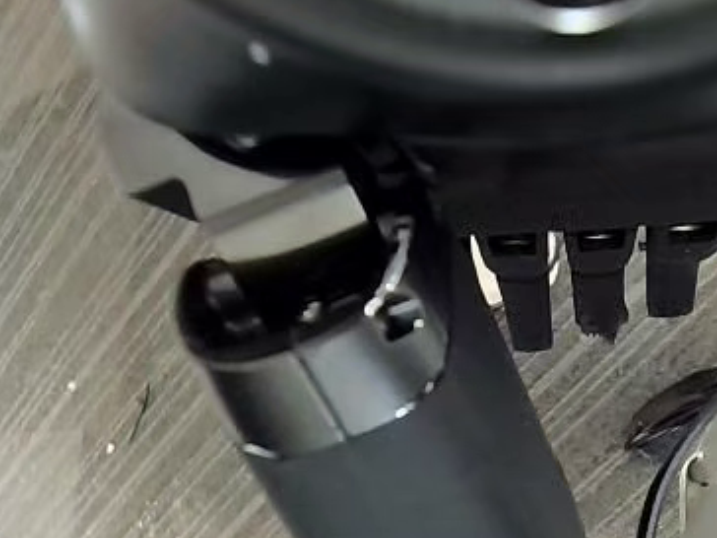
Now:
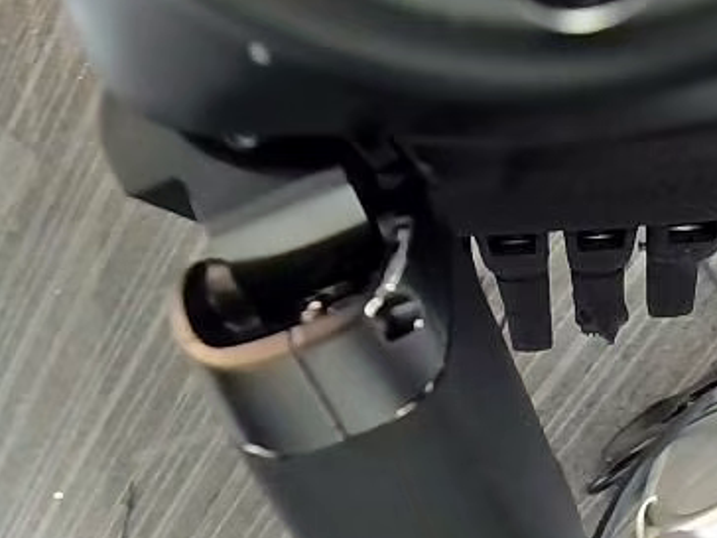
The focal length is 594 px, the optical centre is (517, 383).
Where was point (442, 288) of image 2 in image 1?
on the gripper
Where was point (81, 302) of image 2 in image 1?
[120, 191]
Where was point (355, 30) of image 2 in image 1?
on the gripper
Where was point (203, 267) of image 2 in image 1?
on the gripper
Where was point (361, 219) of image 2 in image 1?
on the gripper
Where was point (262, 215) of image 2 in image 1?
on the gripper
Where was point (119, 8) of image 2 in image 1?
on the gripper
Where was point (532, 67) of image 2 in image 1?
on the gripper
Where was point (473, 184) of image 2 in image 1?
on the gripper
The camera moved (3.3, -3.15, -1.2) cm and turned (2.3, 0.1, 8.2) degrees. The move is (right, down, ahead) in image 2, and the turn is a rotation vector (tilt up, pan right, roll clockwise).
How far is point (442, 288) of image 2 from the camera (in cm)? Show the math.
In image 1: it moves with the camera, so can't triangulate
Depth by eye ~ 6.9 cm
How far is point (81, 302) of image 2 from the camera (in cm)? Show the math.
In image 1: (120, 191)
Lens distortion: small
Corrected for the turn = (120, 191) rotated by (-2.3, -0.1, -8.2) degrees = (101, 275)
Shift in y = 275 - 302 = -27 px
Pixels from centre = 275 - 383 = -108 px
Depth = (focal length * move down - pixels from centre * move ahead) / shift = (594 * (-3.15) - (-108) * (-1.2)) / (-27) = (-1871.1 - 129.6) / (-27) = -2000.7 / (-27) = 74.1 cm
